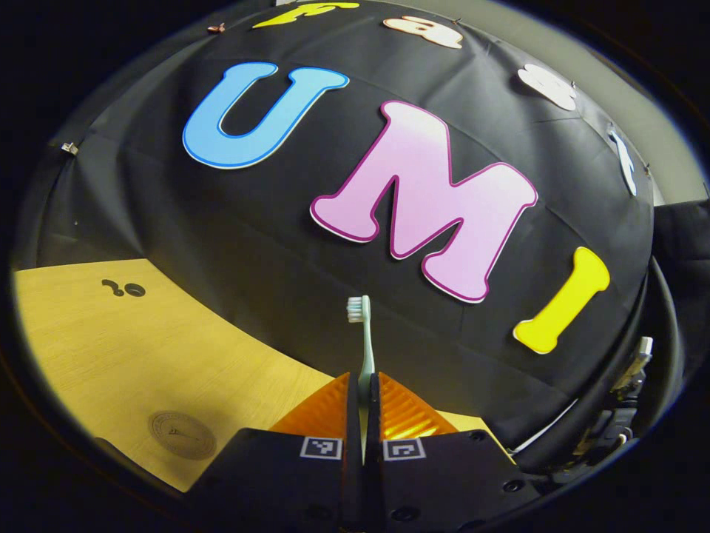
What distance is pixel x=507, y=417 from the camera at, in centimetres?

46.5 centimetres

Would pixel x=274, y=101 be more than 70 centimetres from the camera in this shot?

no

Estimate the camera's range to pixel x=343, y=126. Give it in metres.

0.343 metres

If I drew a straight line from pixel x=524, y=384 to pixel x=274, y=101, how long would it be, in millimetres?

949 millimetres

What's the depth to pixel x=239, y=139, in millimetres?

344 millimetres

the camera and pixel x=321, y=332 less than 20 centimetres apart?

no

